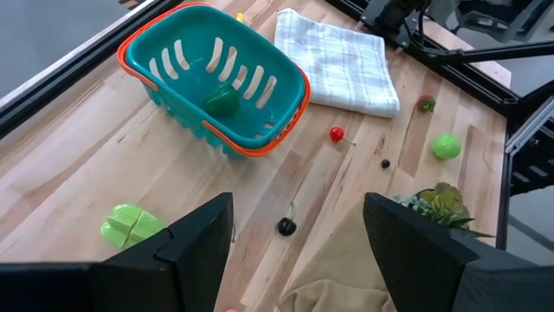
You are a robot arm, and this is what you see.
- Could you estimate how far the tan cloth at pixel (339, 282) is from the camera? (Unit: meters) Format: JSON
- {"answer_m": 0.393}
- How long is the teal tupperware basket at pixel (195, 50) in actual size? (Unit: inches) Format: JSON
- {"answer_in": 9.3}
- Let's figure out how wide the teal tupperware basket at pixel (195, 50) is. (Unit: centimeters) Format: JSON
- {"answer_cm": 16.9}
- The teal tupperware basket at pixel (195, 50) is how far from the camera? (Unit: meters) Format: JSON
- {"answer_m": 0.444}
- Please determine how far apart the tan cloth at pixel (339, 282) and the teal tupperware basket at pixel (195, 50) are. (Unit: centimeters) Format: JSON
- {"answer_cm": 41.3}
